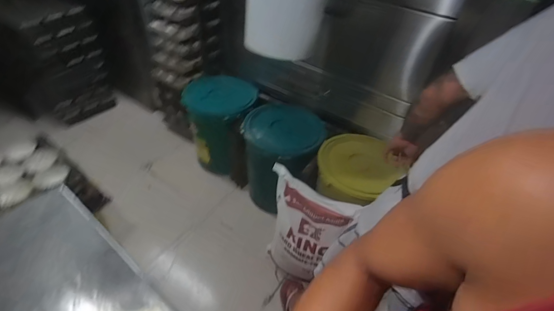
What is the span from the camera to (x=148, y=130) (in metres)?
2.22

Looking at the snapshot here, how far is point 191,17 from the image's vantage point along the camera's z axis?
65.41 inches

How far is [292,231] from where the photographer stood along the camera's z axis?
129.5cm

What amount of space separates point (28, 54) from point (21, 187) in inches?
62.27

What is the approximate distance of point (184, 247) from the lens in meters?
1.66

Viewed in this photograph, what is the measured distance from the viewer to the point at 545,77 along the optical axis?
1.536ft

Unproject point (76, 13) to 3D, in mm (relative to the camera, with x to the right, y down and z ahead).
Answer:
(-1286, -908, 1917)

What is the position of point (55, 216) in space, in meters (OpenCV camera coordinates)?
(-0.590, 0.162, 0.795)

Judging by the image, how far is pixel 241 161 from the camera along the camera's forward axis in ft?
5.78

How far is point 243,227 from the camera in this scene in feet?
5.65

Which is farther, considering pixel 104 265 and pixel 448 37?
pixel 448 37

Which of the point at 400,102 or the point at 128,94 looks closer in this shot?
the point at 400,102

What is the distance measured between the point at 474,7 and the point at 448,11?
0.09 m

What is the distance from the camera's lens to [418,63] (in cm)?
133.2

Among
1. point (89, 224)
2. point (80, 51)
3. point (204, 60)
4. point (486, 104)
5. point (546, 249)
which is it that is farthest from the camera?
point (80, 51)

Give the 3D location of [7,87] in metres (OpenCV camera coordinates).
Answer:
(-1.902, -0.482, 2.113)

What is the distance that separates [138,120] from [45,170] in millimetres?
1256

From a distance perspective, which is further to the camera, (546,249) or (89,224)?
(89,224)

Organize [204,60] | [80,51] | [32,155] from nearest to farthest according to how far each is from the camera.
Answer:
[32,155] < [204,60] < [80,51]

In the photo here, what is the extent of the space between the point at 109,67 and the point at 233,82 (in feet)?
3.61

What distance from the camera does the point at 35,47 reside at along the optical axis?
79.71 inches

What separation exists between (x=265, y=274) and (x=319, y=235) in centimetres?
60.5

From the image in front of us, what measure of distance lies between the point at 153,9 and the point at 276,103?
928mm
